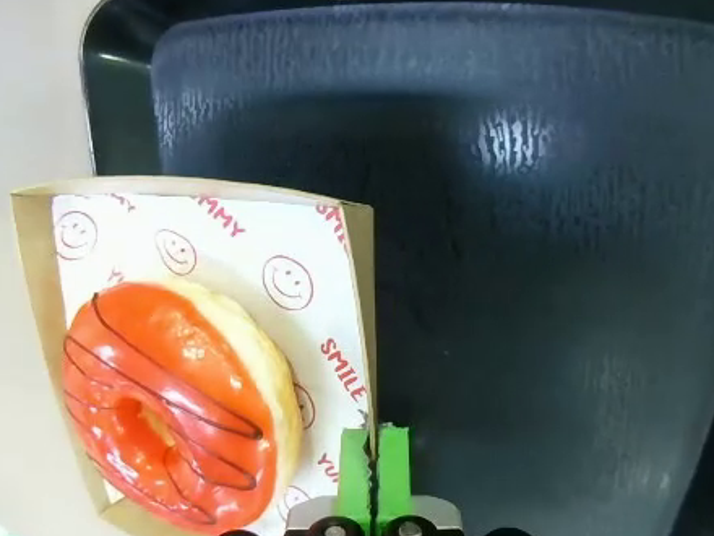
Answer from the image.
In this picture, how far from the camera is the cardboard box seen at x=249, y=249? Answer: approx. 151mm
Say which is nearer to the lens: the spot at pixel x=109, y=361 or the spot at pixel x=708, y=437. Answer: the spot at pixel x=109, y=361
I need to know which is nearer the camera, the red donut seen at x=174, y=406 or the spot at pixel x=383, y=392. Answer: the red donut seen at x=174, y=406
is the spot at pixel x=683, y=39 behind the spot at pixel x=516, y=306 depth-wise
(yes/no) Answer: no
